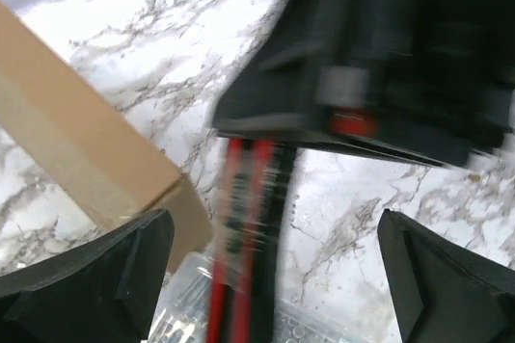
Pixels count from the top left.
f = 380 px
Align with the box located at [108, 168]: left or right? left
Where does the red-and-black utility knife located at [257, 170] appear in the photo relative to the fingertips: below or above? above
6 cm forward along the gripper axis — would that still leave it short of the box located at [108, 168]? yep
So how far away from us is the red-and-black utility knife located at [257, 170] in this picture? 14.9 cm
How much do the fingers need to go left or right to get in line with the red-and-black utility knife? left by 0.7 cm
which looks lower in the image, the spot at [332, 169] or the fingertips the fingertips
